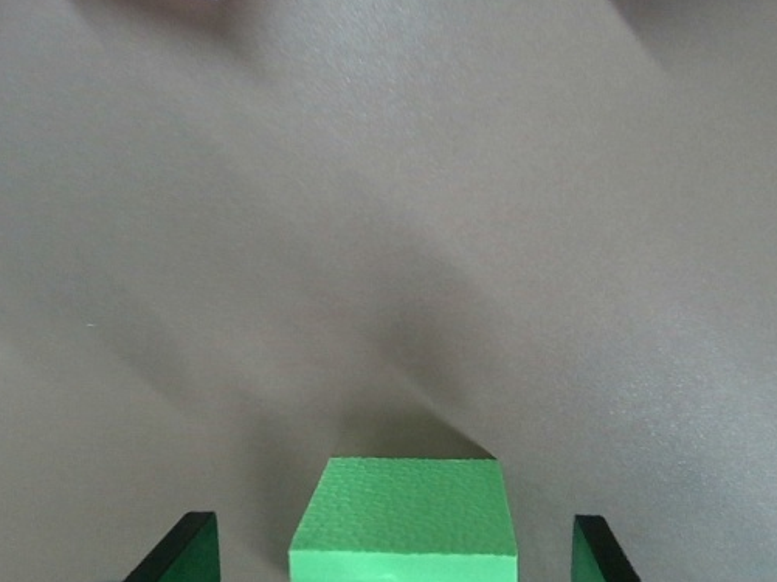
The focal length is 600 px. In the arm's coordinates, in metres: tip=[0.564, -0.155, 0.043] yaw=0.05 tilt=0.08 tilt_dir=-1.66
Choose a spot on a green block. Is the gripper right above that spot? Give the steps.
Green block: at (405, 573)
Spot straight below the gripper: (395, 549)
Offset right in the picture ~ 0.004 m
Offset up in the picture ~ -0.002 m
Picture right, in the arm's axes = (cos(yaw), sin(yaw)) = (cos(0.05), sin(0.05)) = (0.999, 0.050)
Picture up, in the arm's axes = (-sin(yaw), cos(yaw)) = (-0.050, 0.999)
Move = offset right * picture right + offset up * picture up = 0.004 * (0.999, 0.050) + (-0.002) * (-0.050, 0.999) = (0.004, -0.002) m
New position = tip + move = (0.564, -0.155) + (0.004, -0.002) = (0.568, -0.157) m
Distance to move = sqrt(0.004**2 + (-0.002)**2) = 0.004 m
Lined up (within 0.02 m)? 0.004 < 0.02, so yes
